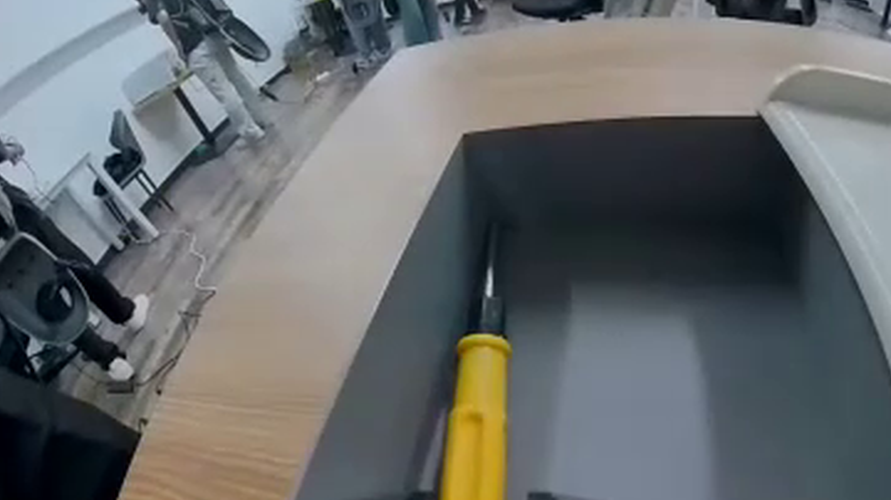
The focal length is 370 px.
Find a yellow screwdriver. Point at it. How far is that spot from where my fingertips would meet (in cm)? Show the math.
Where the fingertips would meet: pixel (451, 483), depth ≈ 10.7 cm
Yellow screwdriver: pixel (469, 459), depth ≈ 10.9 cm
Forward = object depth - fingertip depth = 10.9 - 10.7 = 0.2 cm
Right of the fingertips ≈ 0.5 cm
Down from the fingertips ≈ -0.7 cm
Total distance = √(forward² + right² + down²) = √(0.2² + 0.5² + (-0.7)²) = 0.9 cm
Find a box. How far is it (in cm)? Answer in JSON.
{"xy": [718, 332], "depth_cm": 12.5}
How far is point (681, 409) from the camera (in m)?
0.11
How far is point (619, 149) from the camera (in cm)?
13.3
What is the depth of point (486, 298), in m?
0.15
